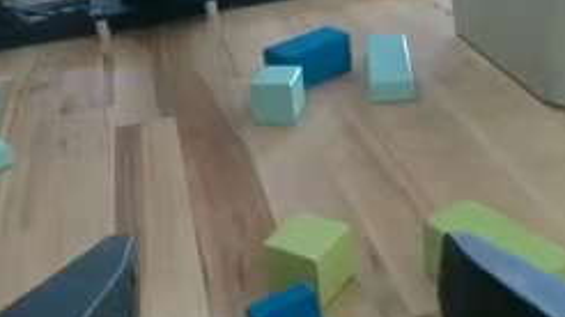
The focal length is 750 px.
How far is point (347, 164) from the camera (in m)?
0.452
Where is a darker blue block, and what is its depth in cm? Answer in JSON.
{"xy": [318, 51], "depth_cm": 55.0}
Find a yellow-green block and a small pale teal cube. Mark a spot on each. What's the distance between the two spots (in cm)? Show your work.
Yellow-green block: at (313, 246), depth: about 33.3 cm
Small pale teal cube: at (276, 90), depth: about 50.4 cm
Difference across the image: about 8.1 cm
Depth difference = 50.4 - 33.3 = 17.1 cm
Straight-line distance = sqrt(difference across the image^2 + depth difference^2) = sqrt(8.1^2 + 17.1^2) = 18.9 cm
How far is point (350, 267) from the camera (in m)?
0.351
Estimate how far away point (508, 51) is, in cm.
51.5
